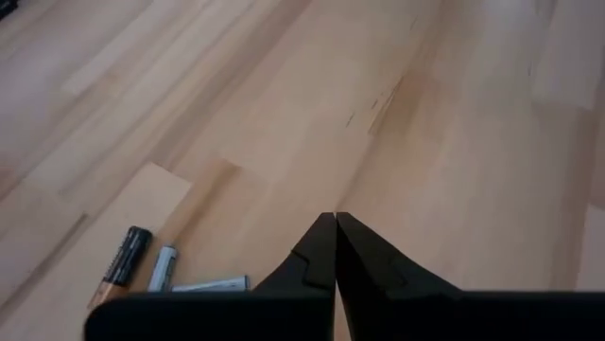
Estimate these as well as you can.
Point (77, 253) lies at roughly 19 centimetres from the camera.
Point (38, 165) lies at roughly 22 centimetres from the camera.
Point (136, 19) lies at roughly 29 centimetres from the camera.
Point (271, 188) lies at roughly 20 centimetres from the camera.
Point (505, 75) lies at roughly 24 centimetres from the camera.
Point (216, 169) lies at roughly 21 centimetres from the camera.
